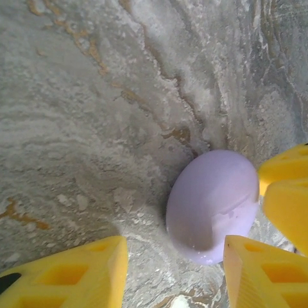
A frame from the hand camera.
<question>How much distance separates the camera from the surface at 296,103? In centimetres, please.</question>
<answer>15.9</answer>
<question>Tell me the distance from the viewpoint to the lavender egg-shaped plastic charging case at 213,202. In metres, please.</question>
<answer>0.091</answer>
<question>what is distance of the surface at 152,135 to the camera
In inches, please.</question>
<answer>3.6</answer>
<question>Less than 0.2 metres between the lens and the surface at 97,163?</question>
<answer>Yes</answer>
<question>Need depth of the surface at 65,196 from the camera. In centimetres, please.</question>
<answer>7.7</answer>
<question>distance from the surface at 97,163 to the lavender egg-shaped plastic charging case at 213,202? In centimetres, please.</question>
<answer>4.3</answer>
